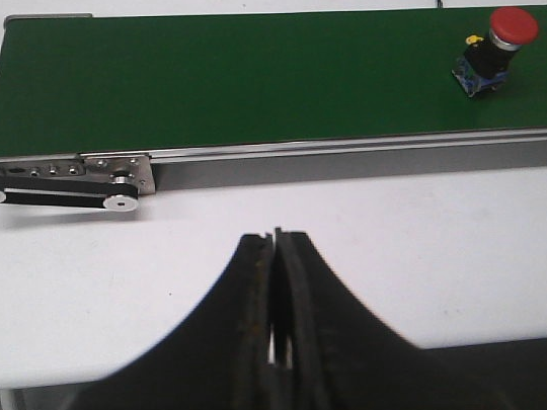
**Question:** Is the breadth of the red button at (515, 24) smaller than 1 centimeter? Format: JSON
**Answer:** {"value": false}

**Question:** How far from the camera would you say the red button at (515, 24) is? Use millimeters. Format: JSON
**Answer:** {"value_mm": 388}

